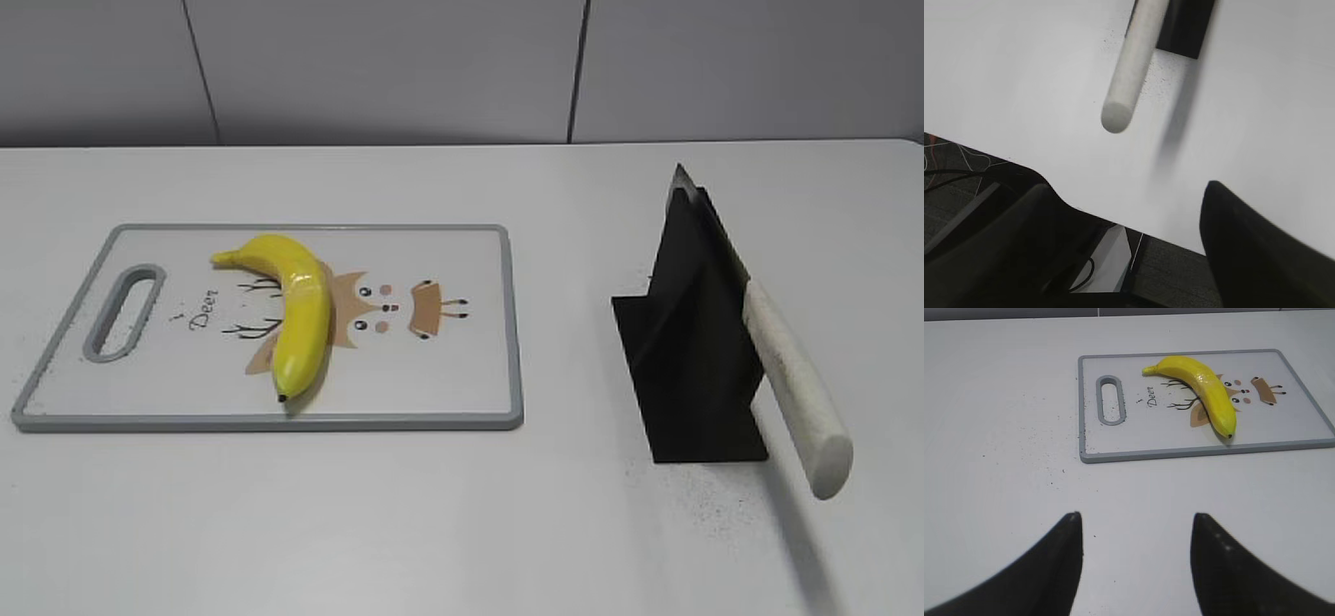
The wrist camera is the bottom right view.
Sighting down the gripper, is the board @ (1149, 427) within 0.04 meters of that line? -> No
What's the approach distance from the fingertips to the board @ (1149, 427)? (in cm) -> 32.9 centimeters
